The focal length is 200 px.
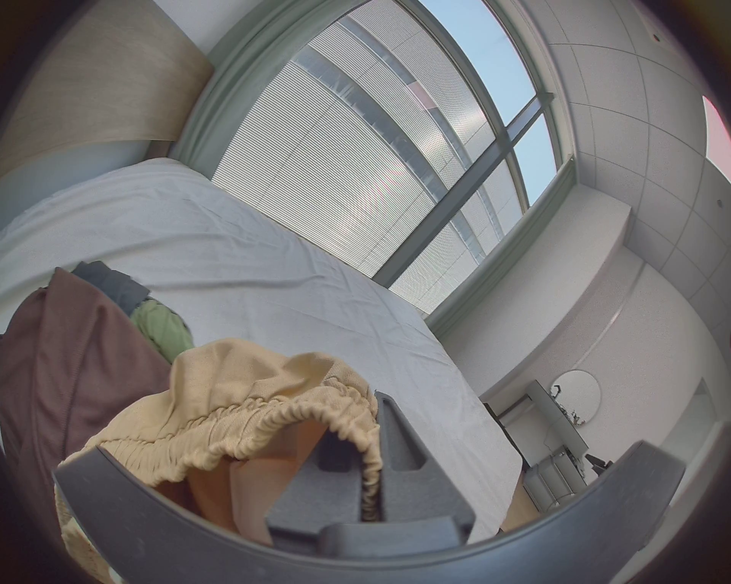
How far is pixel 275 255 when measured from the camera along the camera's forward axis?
0.68 metres

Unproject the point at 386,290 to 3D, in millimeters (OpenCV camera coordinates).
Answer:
(160, -17, 1488)

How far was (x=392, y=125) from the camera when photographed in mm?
990

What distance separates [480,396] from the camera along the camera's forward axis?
1650 millimetres

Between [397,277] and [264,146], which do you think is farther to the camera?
[397,277]

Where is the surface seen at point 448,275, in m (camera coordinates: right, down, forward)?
(0.803, -0.164, 1.809)

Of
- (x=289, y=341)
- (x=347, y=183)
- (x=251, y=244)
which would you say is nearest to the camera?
(x=289, y=341)

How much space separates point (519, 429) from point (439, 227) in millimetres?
2485

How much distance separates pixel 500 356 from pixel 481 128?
204.3 cm

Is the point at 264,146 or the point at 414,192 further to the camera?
the point at 414,192

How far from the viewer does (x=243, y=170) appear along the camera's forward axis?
0.85 m

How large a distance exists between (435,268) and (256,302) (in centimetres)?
156.2

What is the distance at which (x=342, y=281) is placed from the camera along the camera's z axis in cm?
97.4

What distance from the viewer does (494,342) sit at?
5.692 feet

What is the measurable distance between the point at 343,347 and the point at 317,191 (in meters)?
0.96

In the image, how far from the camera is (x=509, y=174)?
4.631 ft

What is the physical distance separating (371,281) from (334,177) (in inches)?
28.28

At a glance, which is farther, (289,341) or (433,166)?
(433,166)

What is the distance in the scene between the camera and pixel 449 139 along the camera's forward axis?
3.761 ft

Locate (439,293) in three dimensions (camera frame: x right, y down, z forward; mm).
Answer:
(751, 12, 1912)

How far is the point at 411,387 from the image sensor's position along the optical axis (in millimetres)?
627

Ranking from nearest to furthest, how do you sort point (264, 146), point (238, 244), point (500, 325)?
point (238, 244), point (264, 146), point (500, 325)

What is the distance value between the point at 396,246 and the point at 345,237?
43.8 centimetres
